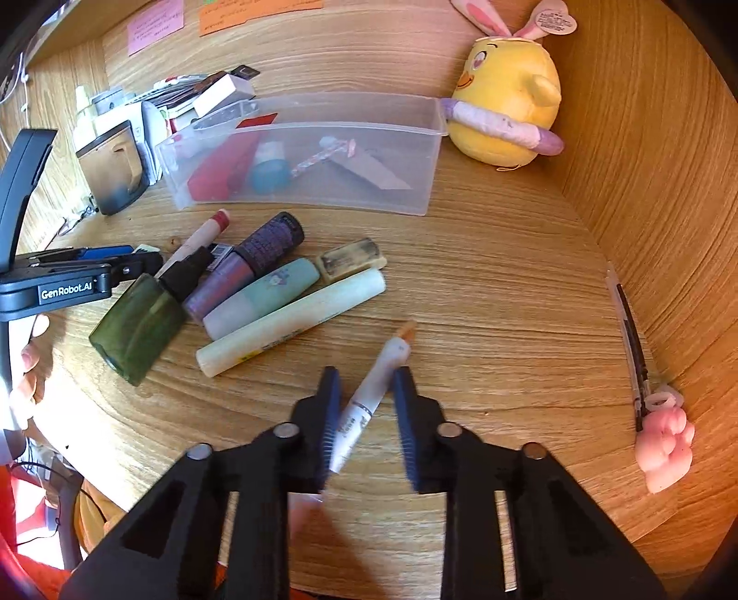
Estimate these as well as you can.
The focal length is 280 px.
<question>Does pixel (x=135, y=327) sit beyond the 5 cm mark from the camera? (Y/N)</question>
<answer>Y.</answer>
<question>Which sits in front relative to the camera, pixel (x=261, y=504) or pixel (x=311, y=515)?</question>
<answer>pixel (x=261, y=504)</answer>
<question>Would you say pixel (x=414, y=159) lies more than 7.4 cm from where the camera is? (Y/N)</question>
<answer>Y.</answer>
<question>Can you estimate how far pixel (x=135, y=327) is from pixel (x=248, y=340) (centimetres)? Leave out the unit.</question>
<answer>6.3</answer>
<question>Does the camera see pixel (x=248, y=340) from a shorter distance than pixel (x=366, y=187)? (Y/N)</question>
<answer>Y.</answer>
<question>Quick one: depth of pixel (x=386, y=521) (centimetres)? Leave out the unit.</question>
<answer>9.0</answer>
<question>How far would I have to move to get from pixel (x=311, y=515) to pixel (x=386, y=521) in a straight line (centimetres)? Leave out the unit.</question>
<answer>3.0</answer>
